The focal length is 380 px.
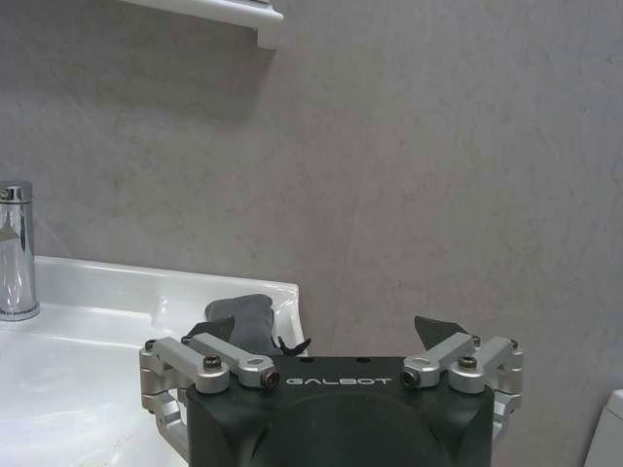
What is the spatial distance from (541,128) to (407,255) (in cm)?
31.7

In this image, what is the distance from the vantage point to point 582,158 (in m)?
0.67

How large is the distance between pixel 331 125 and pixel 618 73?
0.51 meters

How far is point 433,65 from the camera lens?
60.4cm

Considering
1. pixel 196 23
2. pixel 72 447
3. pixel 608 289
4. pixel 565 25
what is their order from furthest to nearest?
pixel 608 289 > pixel 565 25 > pixel 196 23 > pixel 72 447

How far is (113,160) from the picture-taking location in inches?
22.67

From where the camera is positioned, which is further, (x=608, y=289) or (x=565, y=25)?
(x=608, y=289)

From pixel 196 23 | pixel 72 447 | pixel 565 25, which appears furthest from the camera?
pixel 565 25

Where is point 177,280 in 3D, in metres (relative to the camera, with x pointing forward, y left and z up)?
(0.603, 0.204, -0.071)

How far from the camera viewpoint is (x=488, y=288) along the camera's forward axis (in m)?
0.70

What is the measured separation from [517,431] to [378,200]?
1.904ft

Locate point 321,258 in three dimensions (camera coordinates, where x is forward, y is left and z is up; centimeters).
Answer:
(65.4, -2.6, -3.8)

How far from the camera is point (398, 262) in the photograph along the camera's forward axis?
673 mm

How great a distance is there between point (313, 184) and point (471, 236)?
30.1 cm

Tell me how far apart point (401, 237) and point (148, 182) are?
16.82 inches

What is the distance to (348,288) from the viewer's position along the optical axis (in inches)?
26.48

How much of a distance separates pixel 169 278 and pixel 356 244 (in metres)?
0.31

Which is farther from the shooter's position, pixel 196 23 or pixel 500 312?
pixel 500 312

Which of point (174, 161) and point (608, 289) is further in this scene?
point (608, 289)

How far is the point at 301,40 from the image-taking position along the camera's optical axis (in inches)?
22.53

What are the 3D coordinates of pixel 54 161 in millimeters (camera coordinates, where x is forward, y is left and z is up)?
(566, 378, 111)

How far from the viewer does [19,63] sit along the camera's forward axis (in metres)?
0.53

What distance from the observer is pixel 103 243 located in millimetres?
601
